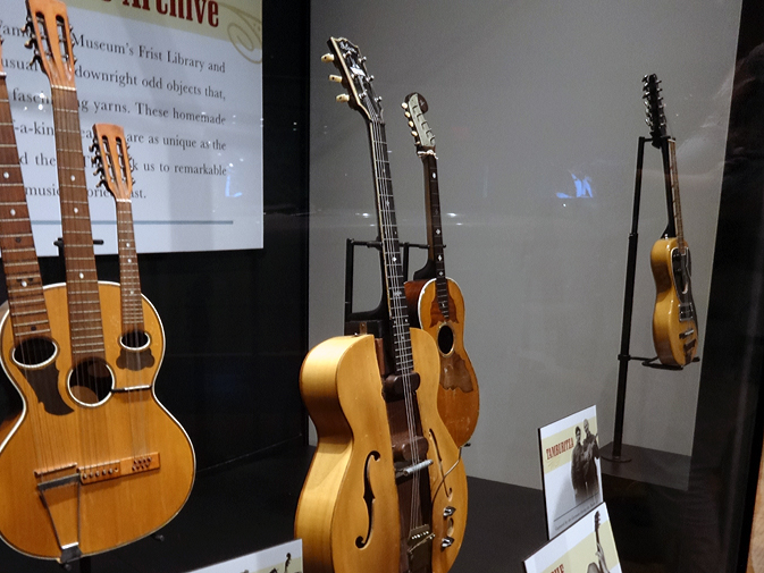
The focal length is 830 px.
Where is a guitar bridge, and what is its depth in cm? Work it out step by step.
Position in the image: (122, 468)
Opposite edges: (81, 477), (160, 458)
Size in pixels = √((160 − 81)² + (477 − 458)²) = 81 px
Actual size ≈ 14.8 cm
Distance from the camera = focal length × actual size / size in pixels = 830 × 14.8 / 81 = 151.7 cm
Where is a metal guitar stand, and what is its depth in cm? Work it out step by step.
Position in the image: (629, 318)
Opposite edges: (622, 461), (645, 136)
Size in pixels = √((645 − 622)² + (461 − 136)²) = 326 px
Actual size ≈ 83.1 cm
Distance from the camera = focal length × actual size / size in pixels = 830 × 83.1 / 326 = 211.6 cm
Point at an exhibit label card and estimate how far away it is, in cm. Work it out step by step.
Position in the image: (570, 469)
Opposite edges: (561, 532), (577, 412)
Size in pixels = √((577 − 561)² + (532 − 412)²) = 121 px
Actual size ≈ 21.6 cm
Distance from the camera = focal length × actual size / size in pixels = 830 × 21.6 / 121 = 148.2 cm
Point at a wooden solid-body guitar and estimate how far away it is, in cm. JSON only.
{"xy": [377, 437], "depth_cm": 147.9}
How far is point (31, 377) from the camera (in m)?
1.385
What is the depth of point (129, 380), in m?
1.511
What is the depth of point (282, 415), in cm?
253.8
